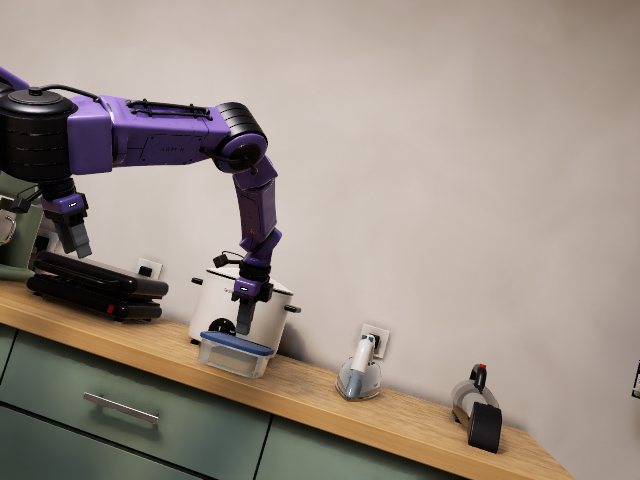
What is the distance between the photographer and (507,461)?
1.102 m

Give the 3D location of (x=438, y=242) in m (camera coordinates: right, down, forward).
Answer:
(0.356, 0.008, 1.703)

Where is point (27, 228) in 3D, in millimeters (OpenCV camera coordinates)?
(-881, -35, 1706)

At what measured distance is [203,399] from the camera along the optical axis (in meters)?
1.165

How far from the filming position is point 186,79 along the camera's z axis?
74.76 inches

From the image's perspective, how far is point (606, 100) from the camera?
168.7 cm

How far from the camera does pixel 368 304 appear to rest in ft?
5.607

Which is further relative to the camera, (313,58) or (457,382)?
(313,58)

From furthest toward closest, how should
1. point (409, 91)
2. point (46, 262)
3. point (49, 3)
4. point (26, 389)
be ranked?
point (49, 3) → point (409, 91) → point (46, 262) → point (26, 389)

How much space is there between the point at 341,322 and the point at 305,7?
1035 millimetres

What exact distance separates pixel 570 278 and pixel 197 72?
4.404 feet

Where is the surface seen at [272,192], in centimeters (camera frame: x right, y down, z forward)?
(-8.9, -8.9, 105.9)

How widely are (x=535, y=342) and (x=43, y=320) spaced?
50.51 inches

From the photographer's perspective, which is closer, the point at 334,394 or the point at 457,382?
the point at 334,394

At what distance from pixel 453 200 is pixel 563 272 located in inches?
14.81

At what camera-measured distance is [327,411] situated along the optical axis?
1.096m

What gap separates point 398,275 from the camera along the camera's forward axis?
1707mm

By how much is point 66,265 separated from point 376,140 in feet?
3.167

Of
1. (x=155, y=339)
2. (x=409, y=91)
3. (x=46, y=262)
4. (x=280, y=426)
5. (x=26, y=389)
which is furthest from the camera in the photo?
(x=409, y=91)

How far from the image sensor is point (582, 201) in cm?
165.8

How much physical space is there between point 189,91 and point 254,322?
89.0cm

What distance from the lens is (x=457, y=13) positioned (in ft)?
5.875

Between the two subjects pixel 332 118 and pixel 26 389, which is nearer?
pixel 26 389
